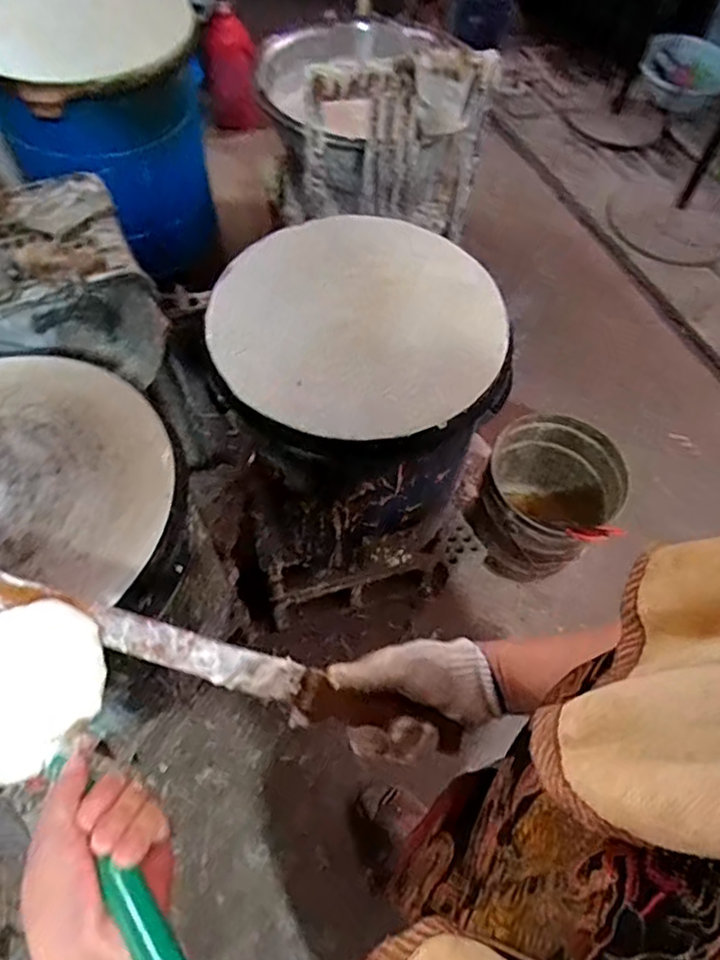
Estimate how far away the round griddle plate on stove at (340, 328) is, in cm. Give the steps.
Edges: (205, 328), (510, 330)
True size: about 38.8 cm
Size in the image = sqrt((510 - 205)^2 + (330 - 328)^2) = 305 px
Focal length: about 630 px
Depth = focal length * true size / size in the image = 630 * 38.8 / 305 = 80.1 cm
